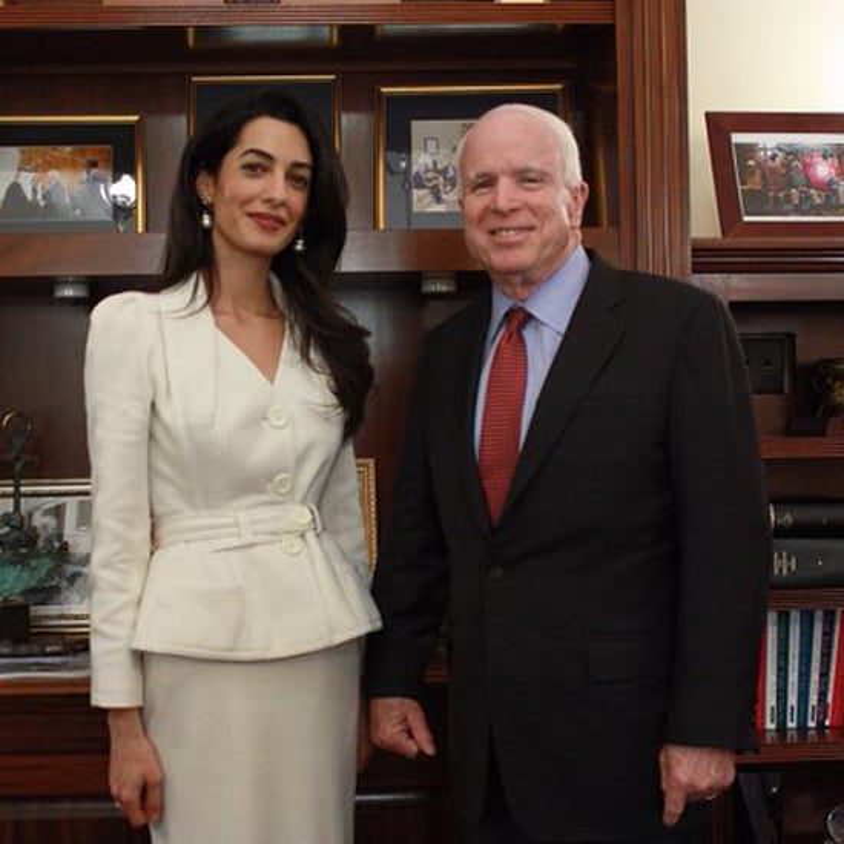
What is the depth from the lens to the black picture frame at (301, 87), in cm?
230.5
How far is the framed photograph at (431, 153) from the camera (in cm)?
229.5
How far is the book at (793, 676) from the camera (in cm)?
219.1
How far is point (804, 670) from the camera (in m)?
2.19
